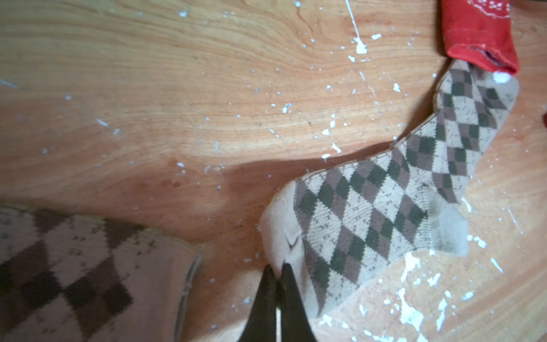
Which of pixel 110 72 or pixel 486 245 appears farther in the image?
pixel 486 245

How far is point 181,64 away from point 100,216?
0.278 ft

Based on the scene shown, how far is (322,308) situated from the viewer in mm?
115

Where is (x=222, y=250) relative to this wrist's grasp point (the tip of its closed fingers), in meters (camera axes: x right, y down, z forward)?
(-0.030, -0.006, 0.011)

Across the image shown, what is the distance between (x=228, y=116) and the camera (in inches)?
4.51

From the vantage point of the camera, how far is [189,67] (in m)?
0.111

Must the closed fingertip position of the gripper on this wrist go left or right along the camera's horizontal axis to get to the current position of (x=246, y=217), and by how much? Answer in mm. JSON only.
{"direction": "left", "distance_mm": 18}

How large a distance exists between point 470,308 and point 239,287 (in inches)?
7.56

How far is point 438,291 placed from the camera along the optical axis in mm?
149

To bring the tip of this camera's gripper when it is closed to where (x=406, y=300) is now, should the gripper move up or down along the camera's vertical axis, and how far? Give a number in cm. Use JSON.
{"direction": "down", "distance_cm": 4.1}

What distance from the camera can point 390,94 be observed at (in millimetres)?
153

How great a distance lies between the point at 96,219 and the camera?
3.56 inches

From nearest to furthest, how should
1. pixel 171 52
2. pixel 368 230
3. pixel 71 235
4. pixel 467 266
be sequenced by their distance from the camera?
pixel 71 235 → pixel 171 52 → pixel 368 230 → pixel 467 266

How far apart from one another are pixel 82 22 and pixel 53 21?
12 mm

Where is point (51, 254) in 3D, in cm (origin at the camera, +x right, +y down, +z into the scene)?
(-9.9, 3.6, 8.4)

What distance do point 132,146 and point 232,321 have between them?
0.335 feet

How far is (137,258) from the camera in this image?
0.092 meters

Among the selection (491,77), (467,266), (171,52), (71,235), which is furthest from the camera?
(491,77)

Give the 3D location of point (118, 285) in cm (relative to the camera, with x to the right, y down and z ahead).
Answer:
(-7.3, 5.2, 8.9)

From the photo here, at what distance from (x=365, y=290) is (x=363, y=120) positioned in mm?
111

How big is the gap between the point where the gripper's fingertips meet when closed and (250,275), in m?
0.022

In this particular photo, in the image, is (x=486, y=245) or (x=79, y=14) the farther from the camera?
(x=486, y=245)

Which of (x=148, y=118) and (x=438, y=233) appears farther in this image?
(x=438, y=233)

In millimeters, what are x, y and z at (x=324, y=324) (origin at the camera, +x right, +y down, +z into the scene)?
(30, 93, 119)

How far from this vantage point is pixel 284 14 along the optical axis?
132 mm

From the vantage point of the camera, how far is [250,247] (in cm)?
11.1

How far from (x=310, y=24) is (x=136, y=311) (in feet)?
0.617
